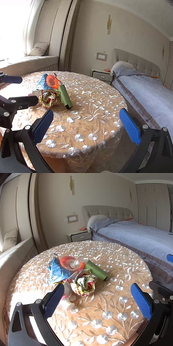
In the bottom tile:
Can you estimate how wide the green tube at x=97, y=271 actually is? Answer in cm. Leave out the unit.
3.0

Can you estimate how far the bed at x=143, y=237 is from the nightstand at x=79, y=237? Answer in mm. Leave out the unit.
1202

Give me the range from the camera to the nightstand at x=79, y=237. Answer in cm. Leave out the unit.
159.7

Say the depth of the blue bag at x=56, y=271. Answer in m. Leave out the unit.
0.245

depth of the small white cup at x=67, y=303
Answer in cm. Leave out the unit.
17.7

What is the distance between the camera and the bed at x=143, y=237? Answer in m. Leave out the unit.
0.872

